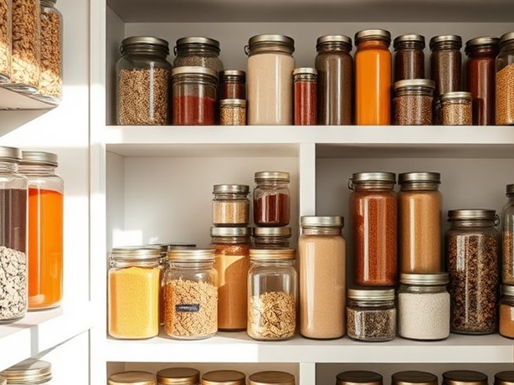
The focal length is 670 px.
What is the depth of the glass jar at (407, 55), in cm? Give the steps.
Edges: (410, 34), (410, 79)
Physical span ≈ 9.4 cm
Span in pixels = 79 − 34 = 45 px
Distance = focal length × physical span ÷ span in pixels = 670 × 9.4 ÷ 45 = 140.0 cm
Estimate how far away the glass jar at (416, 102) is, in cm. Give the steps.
Edges: (413, 78), (413, 125)
Physical span ≈ 9.3 cm
Span in pixels = 125 − 78 = 47 px
Distance = focal length × physical span ÷ span in pixels = 670 × 9.3 ÷ 47 = 132.6 cm
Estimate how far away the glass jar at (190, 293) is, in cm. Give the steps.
Edges: (190, 248), (190, 339)
Physical span ≈ 17.8 cm
Span in pixels = 339 − 248 = 91 px
Distance = focal length × physical span ÷ span in pixels = 670 × 17.8 ÷ 91 = 131.1 cm
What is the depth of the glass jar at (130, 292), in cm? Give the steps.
Edges: (134, 246), (134, 340)
Physical span ≈ 18.4 cm
Span in pixels = 340 − 246 = 94 px
Distance = focal length × physical span ÷ span in pixels = 670 × 18.4 ÷ 94 = 131.1 cm
